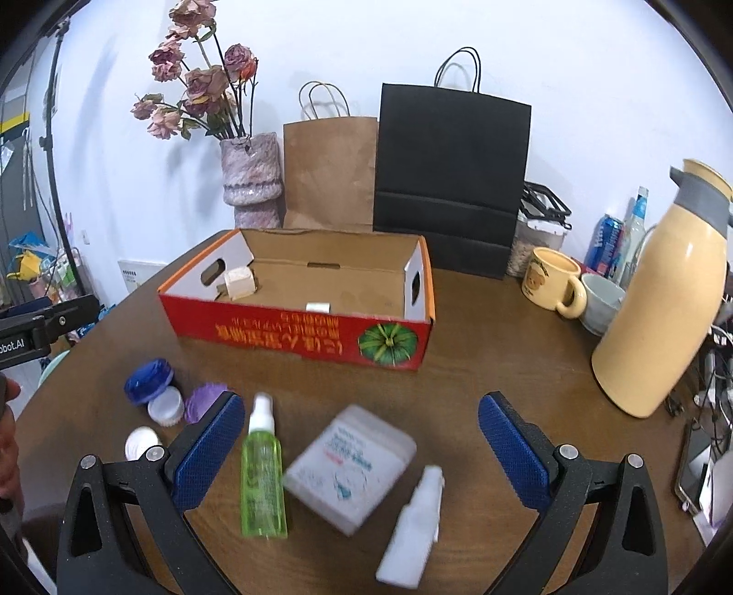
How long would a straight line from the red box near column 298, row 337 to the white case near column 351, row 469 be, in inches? 6.1 in.
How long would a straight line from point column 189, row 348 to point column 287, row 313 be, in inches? 6.3 in.
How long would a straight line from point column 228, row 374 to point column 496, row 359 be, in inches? 12.3 in.
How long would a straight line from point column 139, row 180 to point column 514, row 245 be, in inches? 43.8 in.
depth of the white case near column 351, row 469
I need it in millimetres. 164 mm.
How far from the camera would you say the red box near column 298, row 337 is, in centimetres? 28.5 cm.
